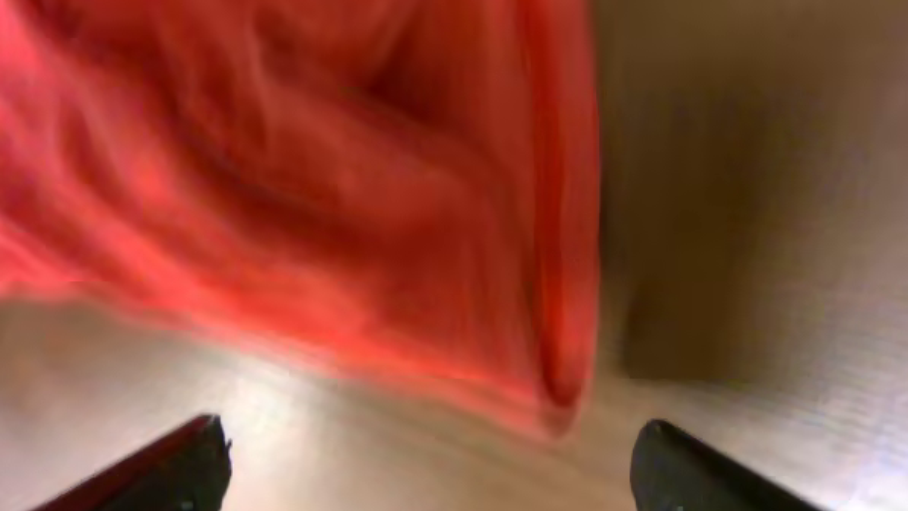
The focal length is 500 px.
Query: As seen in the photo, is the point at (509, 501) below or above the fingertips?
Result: below
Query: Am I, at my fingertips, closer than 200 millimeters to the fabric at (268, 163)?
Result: yes
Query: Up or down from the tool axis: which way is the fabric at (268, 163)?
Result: up
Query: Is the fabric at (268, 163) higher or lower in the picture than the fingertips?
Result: higher
